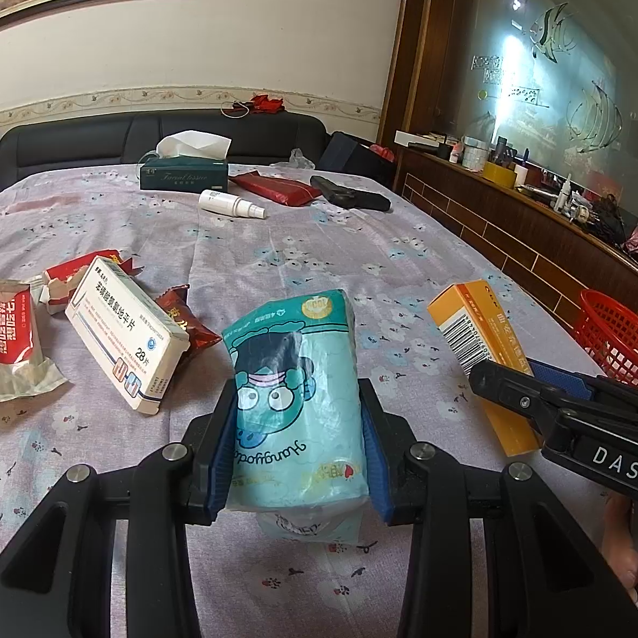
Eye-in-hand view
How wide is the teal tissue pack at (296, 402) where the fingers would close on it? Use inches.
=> About 1.6 inches.
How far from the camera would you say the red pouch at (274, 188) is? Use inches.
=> About 20.9 inches.
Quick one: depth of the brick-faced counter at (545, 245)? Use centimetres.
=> About 65.8 centimetres.
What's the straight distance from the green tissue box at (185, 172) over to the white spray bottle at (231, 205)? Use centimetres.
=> About 12.3 centimetres.
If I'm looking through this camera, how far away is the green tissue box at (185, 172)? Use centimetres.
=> About 47.1 centimetres.
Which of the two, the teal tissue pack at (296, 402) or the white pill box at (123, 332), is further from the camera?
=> The white pill box.
